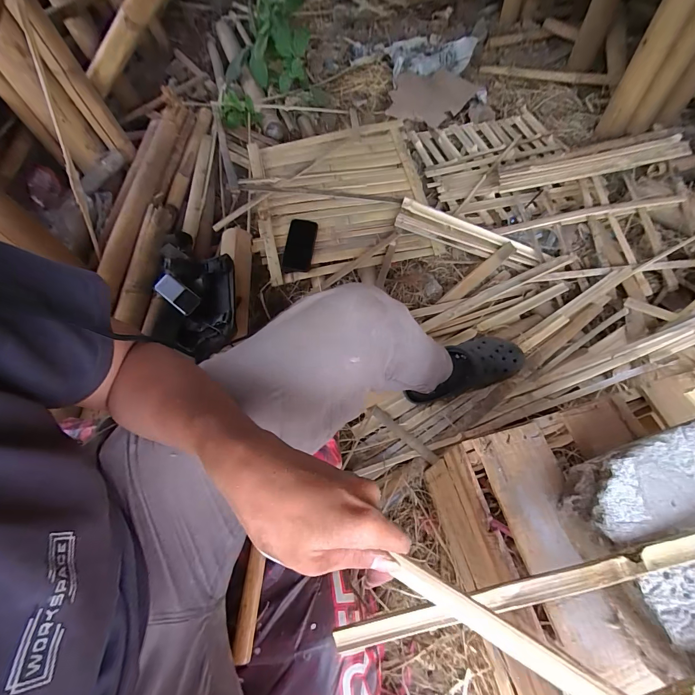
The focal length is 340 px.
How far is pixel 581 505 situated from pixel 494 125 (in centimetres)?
143.2

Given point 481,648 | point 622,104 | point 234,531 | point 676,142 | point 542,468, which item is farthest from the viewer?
point 622,104

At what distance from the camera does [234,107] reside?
114.0cm

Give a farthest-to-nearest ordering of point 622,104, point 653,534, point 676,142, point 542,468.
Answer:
point 622,104
point 676,142
point 542,468
point 653,534

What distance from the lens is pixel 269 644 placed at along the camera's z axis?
422 mm

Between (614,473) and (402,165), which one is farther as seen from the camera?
(402,165)

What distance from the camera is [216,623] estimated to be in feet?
1.20

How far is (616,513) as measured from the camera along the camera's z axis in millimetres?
317

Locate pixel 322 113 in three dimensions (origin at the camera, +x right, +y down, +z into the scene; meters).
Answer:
(-0.097, -0.894, 1.290)

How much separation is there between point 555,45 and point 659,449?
6.273 feet

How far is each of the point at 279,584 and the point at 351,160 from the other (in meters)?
1.08

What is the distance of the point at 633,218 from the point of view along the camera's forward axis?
1.01 m

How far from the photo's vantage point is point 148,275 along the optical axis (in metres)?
0.89

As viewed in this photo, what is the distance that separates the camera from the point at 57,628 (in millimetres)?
206

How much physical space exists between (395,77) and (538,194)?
2.606ft

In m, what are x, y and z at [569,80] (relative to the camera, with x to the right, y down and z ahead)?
(0.907, -1.088, 1.378)

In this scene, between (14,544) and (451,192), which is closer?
(14,544)

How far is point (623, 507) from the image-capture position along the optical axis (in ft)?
1.04

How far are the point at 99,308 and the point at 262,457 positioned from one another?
0.680ft

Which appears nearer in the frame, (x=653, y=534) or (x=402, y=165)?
(x=653, y=534)

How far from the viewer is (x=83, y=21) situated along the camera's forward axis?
1.11m

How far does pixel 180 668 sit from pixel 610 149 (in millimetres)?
1464

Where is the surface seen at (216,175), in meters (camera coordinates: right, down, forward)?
(-0.439, -0.578, 1.134)
